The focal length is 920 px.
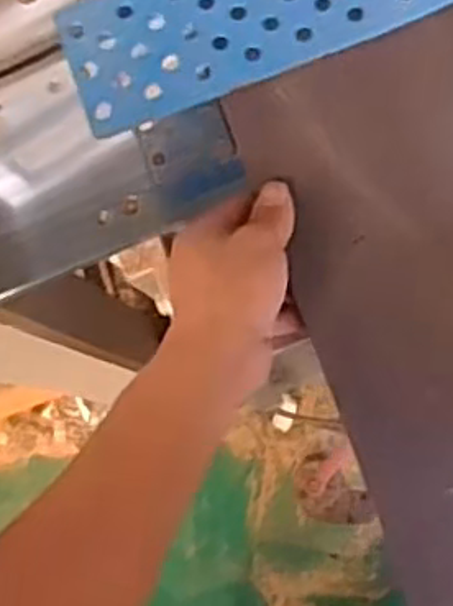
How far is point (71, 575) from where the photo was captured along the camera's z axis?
0.427 m

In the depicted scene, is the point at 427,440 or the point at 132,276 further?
the point at 132,276

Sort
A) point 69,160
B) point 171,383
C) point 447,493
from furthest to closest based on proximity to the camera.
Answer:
point 69,160 → point 447,493 → point 171,383

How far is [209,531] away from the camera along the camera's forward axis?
1.441 meters

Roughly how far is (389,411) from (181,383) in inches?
5.45

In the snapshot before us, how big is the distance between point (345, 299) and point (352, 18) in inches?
6.09

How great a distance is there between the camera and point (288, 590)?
1.397 m

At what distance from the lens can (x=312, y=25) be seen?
548 millimetres

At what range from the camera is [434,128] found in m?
0.571

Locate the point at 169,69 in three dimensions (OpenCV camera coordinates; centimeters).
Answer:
(-3.1, -12.9, 55.6)

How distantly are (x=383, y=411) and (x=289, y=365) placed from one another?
0.172 m

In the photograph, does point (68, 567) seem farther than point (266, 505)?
No

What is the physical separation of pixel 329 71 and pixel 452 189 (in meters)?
0.101

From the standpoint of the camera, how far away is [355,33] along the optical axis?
0.547 metres

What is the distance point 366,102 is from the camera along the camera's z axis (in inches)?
22.69

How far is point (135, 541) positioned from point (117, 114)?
24.4 cm

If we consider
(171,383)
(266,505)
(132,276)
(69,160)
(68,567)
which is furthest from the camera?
(266,505)

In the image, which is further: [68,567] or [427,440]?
[427,440]

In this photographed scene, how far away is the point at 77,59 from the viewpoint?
0.561 metres

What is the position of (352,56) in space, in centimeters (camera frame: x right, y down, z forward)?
(7.4, -14.2, 57.4)

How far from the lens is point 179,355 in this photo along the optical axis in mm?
491

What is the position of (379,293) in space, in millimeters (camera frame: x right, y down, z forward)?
(93, -5, 563)

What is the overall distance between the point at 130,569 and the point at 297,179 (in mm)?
260
